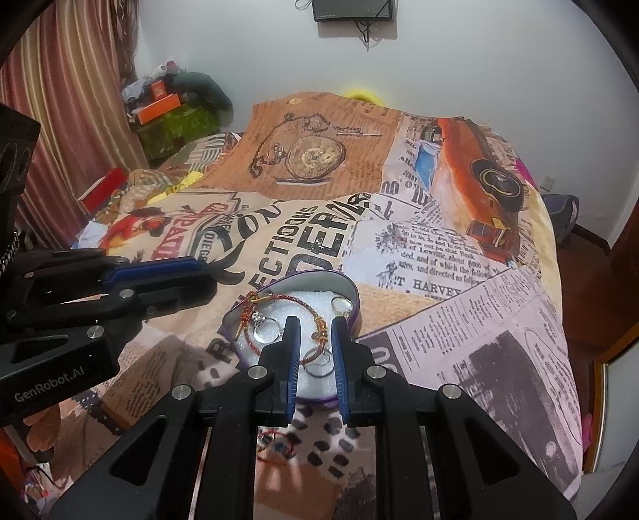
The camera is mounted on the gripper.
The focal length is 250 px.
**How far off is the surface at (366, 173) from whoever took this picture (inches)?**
About 16.8 in.

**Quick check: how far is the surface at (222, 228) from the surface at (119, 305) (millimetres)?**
About 235 mm.

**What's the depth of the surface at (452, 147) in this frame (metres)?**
About 0.498 m.

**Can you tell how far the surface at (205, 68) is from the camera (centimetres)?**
About 117.7 cm.

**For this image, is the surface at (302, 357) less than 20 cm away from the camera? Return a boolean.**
True

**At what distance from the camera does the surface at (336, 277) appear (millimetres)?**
About 187 mm.

